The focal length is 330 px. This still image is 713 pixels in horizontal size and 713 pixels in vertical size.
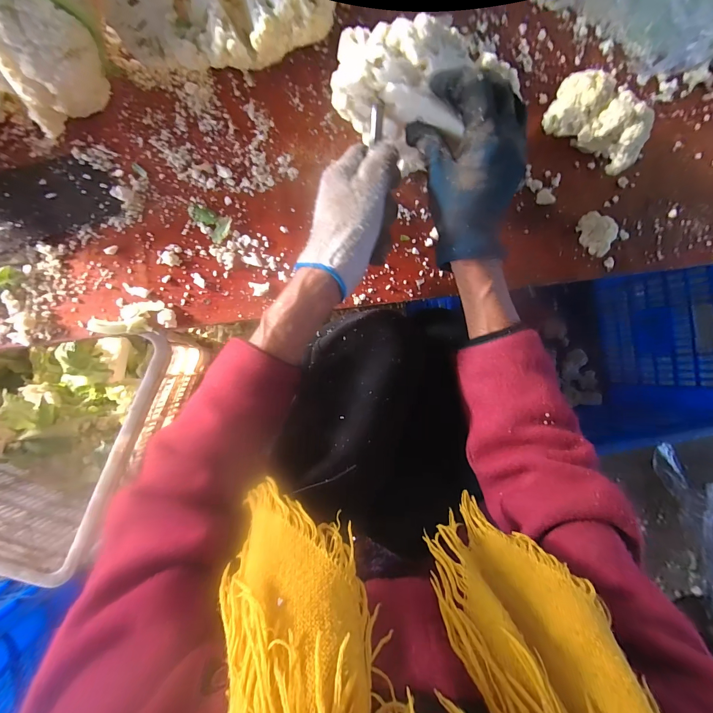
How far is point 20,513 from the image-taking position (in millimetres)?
498

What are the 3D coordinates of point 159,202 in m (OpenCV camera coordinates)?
(-0.208, -0.163, 0.350)

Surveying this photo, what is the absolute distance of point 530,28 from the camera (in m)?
0.42

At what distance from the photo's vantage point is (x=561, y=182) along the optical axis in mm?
420

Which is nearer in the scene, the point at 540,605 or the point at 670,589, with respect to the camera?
the point at 540,605

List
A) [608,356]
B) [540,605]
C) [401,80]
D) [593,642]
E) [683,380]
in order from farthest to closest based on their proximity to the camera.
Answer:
[608,356]
[683,380]
[401,80]
[540,605]
[593,642]

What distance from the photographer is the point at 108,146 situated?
34.5 centimetres

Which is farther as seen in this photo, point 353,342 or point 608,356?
point 608,356

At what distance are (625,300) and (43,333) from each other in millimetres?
999

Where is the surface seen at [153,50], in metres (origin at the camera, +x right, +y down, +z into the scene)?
(-0.193, -0.292, 0.314)

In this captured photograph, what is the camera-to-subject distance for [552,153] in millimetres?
425

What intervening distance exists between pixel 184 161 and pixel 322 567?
1.324ft

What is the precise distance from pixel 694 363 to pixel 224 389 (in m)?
0.83

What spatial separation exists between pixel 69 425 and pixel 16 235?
36.7 centimetres

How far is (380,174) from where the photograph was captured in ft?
0.89

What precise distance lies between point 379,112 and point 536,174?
0.805ft

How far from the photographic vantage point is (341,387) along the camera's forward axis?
31.8cm

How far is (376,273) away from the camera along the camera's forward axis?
0.39 metres

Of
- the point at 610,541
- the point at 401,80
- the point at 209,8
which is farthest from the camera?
the point at 209,8

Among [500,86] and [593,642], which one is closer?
[593,642]

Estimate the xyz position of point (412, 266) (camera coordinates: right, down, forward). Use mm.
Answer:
(66, -107, 392)

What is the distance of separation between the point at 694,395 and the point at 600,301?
0.855ft

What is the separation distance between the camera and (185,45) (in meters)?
0.31
